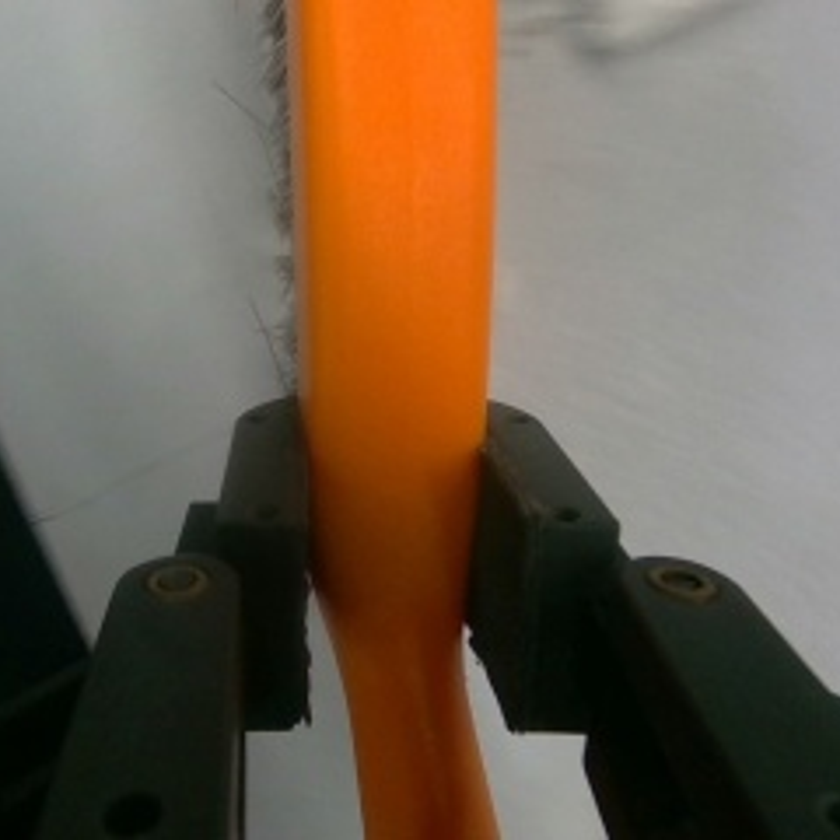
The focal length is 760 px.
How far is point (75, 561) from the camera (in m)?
0.186
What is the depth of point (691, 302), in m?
0.169
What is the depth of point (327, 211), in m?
0.087
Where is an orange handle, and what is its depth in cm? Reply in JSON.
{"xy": [390, 57], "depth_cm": 8.3}
